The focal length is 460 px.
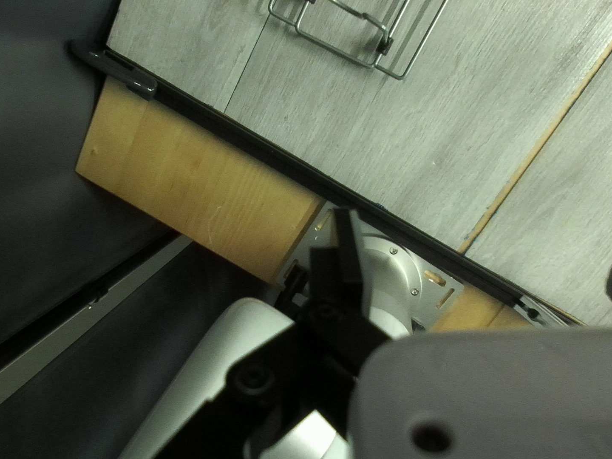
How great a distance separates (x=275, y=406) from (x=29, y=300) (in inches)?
23.11

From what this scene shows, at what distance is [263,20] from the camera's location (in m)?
0.485

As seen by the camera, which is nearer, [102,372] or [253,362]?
[253,362]

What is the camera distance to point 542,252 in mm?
502

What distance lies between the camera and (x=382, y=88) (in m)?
0.483

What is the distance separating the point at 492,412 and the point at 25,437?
55.4cm

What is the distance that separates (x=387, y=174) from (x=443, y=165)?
0.198ft

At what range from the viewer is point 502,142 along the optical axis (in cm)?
47.8

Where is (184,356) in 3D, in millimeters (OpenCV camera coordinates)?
(-188, 197, 707)

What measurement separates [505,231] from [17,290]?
0.569m

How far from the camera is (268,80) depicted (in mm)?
502

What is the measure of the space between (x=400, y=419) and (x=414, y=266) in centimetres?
46.3

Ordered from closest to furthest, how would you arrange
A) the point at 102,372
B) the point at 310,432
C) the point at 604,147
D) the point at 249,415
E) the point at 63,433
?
the point at 249,415, the point at 310,432, the point at 604,147, the point at 63,433, the point at 102,372

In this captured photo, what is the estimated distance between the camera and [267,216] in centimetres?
54.9

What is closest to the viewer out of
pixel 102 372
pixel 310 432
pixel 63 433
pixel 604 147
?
pixel 310 432

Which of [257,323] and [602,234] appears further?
[602,234]

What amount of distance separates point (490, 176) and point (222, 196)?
0.998 ft

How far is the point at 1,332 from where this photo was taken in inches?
21.14

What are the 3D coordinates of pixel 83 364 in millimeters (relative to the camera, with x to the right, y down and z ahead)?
(-284, 173, 582)

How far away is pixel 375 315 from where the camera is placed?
1.181 ft

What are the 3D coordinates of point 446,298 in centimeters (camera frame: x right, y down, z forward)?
(16.4, 8.1, 53.6)

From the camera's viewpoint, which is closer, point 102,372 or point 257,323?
point 257,323

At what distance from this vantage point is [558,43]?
0.443m
